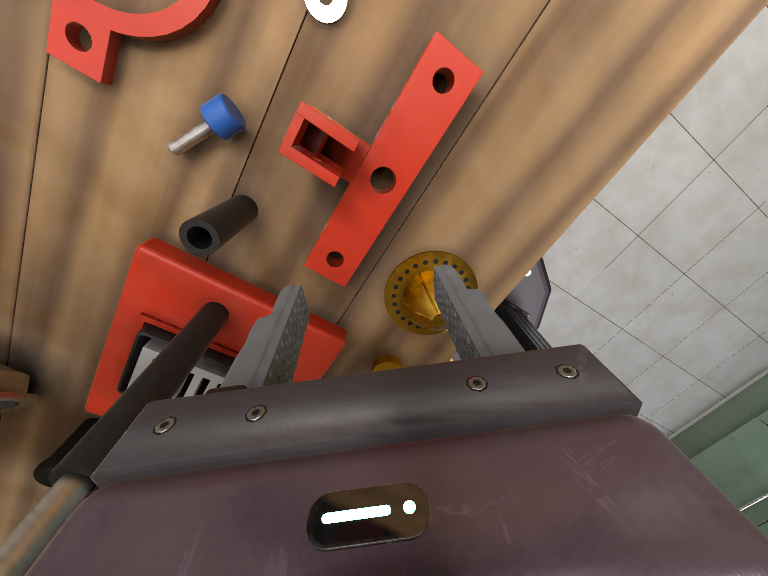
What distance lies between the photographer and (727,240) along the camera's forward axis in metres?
1.142

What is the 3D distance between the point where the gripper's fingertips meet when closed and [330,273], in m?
0.083

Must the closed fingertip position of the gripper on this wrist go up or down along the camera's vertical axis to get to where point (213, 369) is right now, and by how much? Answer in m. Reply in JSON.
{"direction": "down", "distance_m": 0.064}

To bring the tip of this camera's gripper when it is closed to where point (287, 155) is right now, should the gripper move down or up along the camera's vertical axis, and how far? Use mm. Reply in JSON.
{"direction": "up", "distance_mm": 71}

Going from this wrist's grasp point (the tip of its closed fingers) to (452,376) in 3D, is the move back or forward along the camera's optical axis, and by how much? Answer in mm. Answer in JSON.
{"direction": "back", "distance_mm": 92}

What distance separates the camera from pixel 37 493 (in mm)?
365

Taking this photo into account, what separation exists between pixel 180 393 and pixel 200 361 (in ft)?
0.166

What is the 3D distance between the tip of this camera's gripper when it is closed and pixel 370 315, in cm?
11.8

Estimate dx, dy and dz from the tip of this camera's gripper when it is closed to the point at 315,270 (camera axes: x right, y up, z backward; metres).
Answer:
(-0.046, 0.015, -0.073)

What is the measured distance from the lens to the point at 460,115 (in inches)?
8.27

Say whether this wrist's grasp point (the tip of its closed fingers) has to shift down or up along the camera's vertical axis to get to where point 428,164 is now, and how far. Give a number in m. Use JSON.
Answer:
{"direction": "up", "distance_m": 0.092}

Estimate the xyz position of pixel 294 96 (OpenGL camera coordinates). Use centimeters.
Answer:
(-5.8, 12.5, -19.9)

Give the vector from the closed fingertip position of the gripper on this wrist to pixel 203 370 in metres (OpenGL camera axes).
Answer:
(-0.135, -0.063, -0.078)

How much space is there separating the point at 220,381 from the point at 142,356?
2.29 inches

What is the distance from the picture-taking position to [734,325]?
1333 millimetres

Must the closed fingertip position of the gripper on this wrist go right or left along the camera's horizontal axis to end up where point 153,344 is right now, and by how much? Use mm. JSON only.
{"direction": "left", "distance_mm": 169}

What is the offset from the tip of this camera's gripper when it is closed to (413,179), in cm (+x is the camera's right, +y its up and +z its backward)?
(2.8, 7.6, -4.6)

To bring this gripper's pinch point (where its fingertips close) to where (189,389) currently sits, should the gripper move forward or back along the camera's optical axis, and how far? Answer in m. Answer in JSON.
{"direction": "forward", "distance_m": 0.086}

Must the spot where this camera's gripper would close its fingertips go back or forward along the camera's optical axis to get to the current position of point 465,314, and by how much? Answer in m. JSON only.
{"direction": "back", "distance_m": 0.047}
